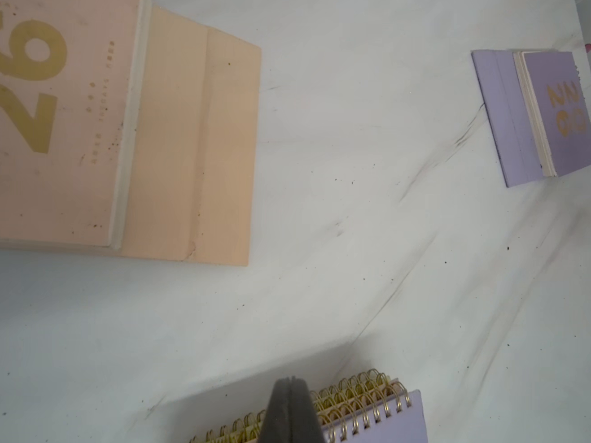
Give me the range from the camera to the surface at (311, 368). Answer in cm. around 20.7 cm
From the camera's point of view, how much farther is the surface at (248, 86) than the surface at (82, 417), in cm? around 6.9 cm
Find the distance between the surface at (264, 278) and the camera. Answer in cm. around 20.3 cm
